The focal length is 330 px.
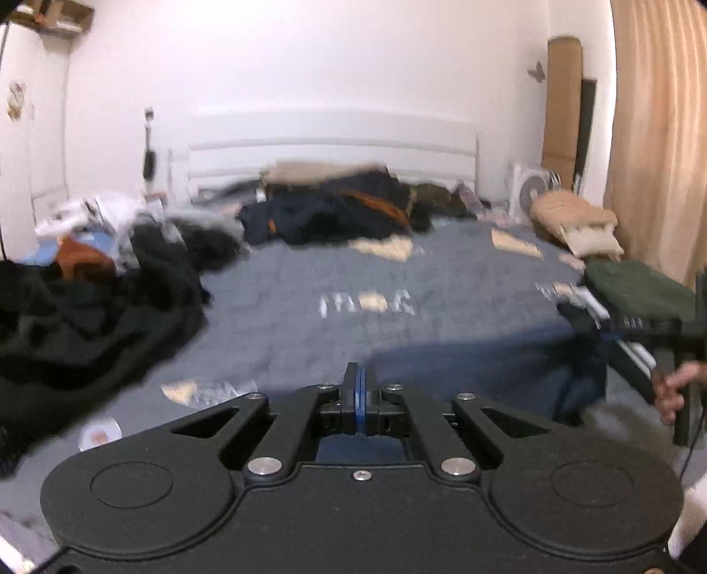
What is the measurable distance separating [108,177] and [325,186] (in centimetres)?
172.2

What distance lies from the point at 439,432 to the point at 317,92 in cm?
198.5

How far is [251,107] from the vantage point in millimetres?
1635

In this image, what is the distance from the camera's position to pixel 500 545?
37 mm

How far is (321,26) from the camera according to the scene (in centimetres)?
147.5

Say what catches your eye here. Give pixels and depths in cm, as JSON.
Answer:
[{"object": "grey-blue quilted bed cover", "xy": [442, 274], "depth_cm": 83.8}, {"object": "green garment", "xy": [636, 287], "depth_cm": 49.2}]

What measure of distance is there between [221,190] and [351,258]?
1.102m

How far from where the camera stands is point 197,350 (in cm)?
48.7

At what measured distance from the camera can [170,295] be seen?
0.534m

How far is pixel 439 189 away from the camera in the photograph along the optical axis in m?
1.577

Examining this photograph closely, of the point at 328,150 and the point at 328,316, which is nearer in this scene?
the point at 328,316

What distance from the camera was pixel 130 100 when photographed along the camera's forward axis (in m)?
1.478

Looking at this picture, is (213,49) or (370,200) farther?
(213,49)

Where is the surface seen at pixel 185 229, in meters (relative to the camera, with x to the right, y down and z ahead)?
(-0.446, -0.151, 0.741)

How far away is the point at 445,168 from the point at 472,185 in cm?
21.0

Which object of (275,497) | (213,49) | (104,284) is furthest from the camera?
(213,49)

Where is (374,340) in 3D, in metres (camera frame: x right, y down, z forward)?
(0.023, 0.087, 0.563)

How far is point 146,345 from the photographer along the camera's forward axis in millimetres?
429
